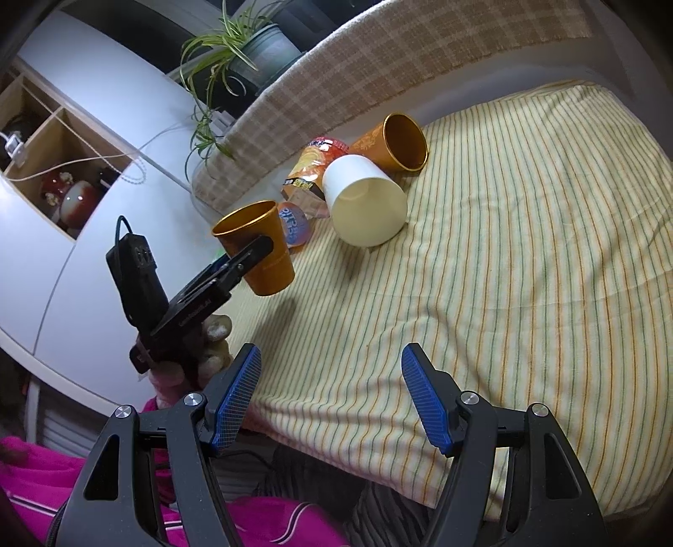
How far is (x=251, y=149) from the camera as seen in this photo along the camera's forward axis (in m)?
0.47

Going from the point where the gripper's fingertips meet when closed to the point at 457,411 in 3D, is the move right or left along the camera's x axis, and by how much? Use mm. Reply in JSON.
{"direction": "right", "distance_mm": 39}

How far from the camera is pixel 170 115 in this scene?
580 millimetres

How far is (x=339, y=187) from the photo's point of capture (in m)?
0.22

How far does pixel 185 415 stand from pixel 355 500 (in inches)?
13.91

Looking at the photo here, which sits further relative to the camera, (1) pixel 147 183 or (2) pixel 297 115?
(1) pixel 147 183

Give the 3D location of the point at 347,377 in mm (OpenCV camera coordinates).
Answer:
(12, 80, 203)

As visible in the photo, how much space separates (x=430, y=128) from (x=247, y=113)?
0.33 metres

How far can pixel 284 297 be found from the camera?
0.33m

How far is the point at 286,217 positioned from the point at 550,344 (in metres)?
0.34

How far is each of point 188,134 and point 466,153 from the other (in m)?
0.79

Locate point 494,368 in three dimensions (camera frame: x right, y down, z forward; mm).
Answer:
(99, 54, 128)

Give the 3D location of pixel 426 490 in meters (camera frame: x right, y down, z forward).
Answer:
(0.059, 0.131, 0.113)

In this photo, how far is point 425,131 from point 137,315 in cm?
40.9

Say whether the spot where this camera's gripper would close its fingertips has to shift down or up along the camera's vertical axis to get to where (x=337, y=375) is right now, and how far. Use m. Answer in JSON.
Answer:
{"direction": "down", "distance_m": 0.045}

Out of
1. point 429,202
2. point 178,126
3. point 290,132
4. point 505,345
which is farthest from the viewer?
point 178,126

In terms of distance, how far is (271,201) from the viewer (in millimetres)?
259

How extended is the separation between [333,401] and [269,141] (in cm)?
46.1

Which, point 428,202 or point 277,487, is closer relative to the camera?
point 428,202

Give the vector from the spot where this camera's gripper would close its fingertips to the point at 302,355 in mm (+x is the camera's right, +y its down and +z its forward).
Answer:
(-31, 40, 125)

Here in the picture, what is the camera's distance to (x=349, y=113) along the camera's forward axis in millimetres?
352

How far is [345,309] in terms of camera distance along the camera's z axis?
0.811ft

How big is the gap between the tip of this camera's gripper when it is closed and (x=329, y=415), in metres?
0.09

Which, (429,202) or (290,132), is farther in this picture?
(290,132)

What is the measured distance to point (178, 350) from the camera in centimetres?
20.1

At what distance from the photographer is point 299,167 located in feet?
1.06

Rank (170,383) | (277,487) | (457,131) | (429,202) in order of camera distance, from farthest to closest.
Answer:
1. (277,487)
2. (457,131)
3. (429,202)
4. (170,383)
